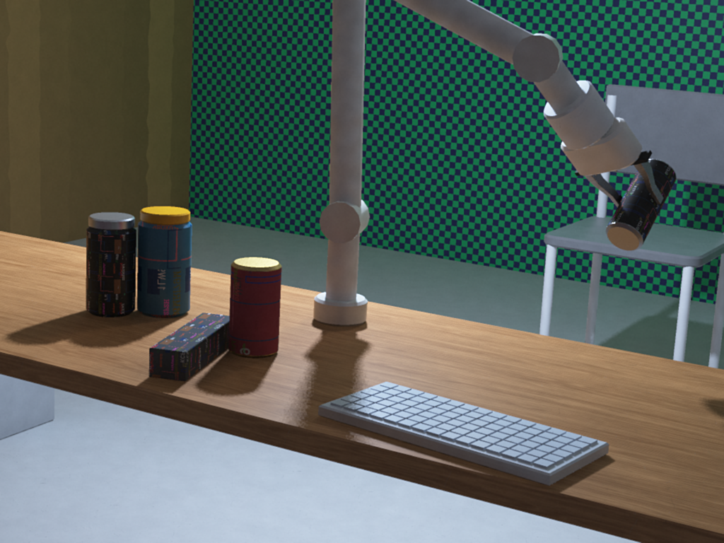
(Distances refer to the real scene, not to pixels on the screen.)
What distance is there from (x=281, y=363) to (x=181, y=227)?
287 mm

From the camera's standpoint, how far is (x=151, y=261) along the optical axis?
1.863 meters

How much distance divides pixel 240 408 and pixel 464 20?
58.8cm

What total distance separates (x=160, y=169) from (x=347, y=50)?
4098mm

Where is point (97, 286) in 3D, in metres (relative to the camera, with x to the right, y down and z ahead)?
(-0.374, 0.022, 1.859)

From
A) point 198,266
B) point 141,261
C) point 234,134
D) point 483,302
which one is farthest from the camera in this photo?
point 234,134

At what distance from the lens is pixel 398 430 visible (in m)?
1.434

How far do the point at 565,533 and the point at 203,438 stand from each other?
94.1 cm

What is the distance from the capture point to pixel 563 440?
141.7 centimetres

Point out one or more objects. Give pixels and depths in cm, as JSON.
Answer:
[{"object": "can", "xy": [254, 307], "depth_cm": 169.4}, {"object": "box", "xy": [189, 348], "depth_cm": 161.1}]

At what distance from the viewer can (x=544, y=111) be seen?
1727mm

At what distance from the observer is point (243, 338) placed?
170.5cm

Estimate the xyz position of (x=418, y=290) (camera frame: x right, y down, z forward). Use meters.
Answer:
(0.208, 0.069, 4.853)

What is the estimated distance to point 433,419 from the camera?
146.3cm

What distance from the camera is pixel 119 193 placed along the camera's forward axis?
18.364ft

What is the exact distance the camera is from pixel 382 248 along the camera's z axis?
5560mm

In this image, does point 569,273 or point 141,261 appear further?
point 569,273

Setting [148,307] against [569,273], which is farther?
[569,273]
